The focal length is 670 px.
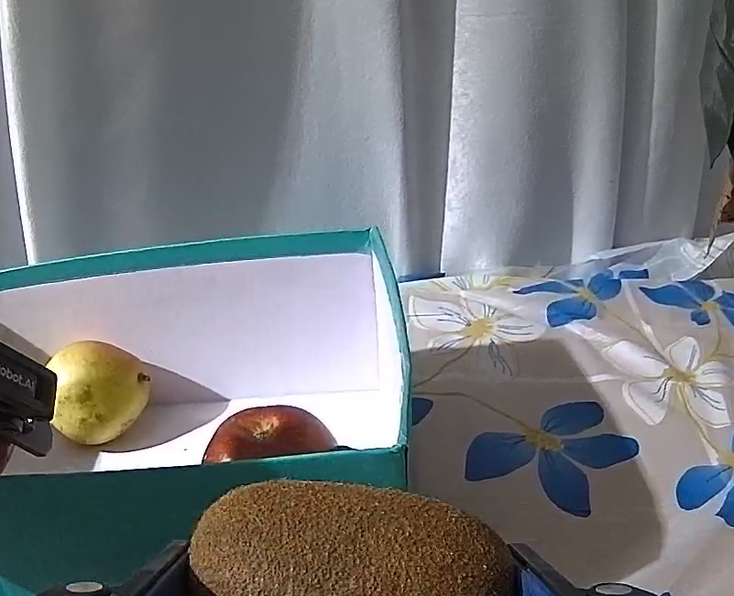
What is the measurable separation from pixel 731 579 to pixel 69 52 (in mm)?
524

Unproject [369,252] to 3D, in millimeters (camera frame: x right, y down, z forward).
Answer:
(2, -26, 391)

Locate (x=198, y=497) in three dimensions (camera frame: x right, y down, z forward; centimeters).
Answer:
(-5.4, 6.3, 20.6)

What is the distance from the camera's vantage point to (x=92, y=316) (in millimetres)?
403

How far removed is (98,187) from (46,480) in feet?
1.141

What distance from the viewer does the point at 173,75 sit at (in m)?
0.482

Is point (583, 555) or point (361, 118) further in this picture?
point (361, 118)

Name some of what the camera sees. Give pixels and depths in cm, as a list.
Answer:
- white pleated curtain [201,6]: 46.5 cm

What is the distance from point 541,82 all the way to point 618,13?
8.8cm

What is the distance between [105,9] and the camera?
0.440m

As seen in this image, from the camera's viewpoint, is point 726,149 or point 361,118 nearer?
point 726,149

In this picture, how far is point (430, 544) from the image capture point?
114mm

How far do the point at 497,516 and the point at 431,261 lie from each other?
300 millimetres

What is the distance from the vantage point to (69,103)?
0.461m

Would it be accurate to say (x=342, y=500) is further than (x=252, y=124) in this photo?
No

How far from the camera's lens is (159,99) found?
48.7cm

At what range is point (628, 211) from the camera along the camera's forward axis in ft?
1.891

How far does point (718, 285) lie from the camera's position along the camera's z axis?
1.807ft
